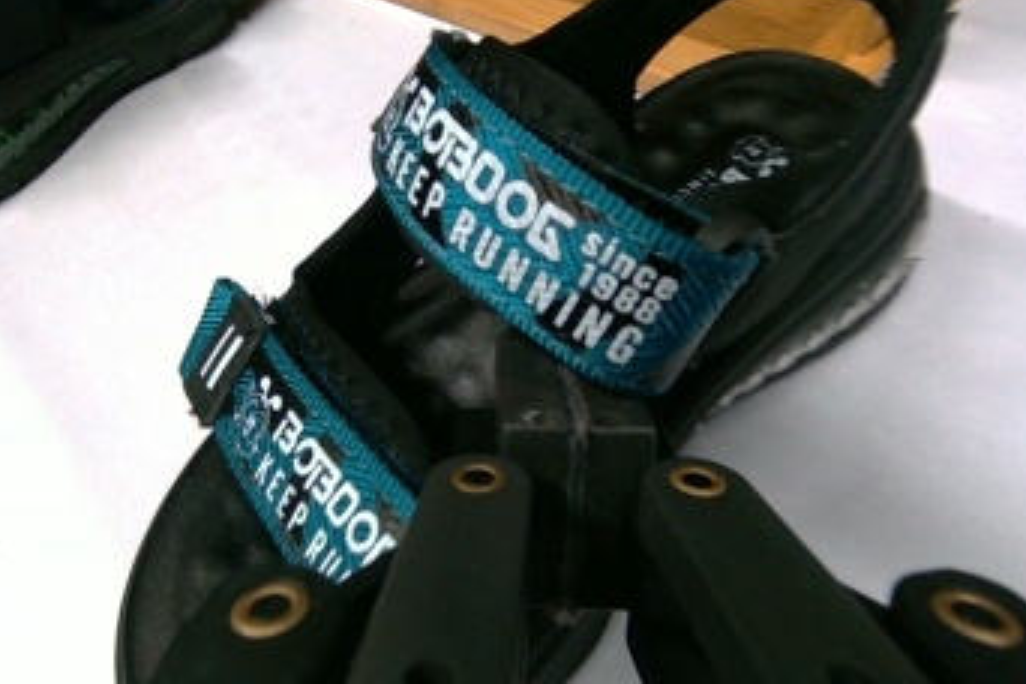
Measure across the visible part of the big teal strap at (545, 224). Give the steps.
Actual span ≈ 2.0 cm
Edges: (492, 305), (581, 170)
Span in pixels = √((581 − 492)² + (305 − 170)²) = 162 px
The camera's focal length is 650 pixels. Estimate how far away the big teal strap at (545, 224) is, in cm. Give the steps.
Distance = focal length × actual span ÷ span in pixels = 650 × 2.0 ÷ 162 = 8.0 cm
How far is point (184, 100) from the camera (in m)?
0.267
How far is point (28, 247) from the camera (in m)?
0.234
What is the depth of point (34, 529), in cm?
16.5
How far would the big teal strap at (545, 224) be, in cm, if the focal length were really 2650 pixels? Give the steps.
Distance = focal length × actual span ÷ span in pixels = 2650 × 2.0 ÷ 162 = 32.7 cm
